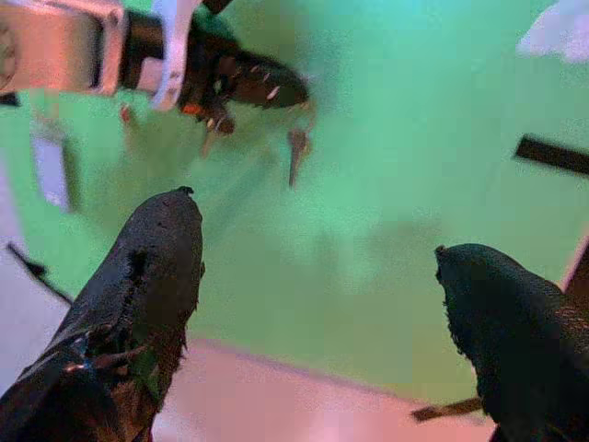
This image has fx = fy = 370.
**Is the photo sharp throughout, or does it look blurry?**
It looks blurry, especially on the small objects in the background.

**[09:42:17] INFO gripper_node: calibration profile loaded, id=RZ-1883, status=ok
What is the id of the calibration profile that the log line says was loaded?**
The calibration profile id is RZ-1883.

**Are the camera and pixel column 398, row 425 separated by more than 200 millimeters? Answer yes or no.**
yes

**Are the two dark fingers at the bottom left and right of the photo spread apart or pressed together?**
They are spread apart, with a wide gap between them.

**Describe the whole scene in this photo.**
A broad green surface fills most of the view, with a pale pinkish area beyond its lower edge. Two dark, rough-looking gripper fingers reach in from the bottom corners, and a robot arm with a dark gripper comes in from the top left. A few small objects lie near that arm, including a thin, dark, key-like one.

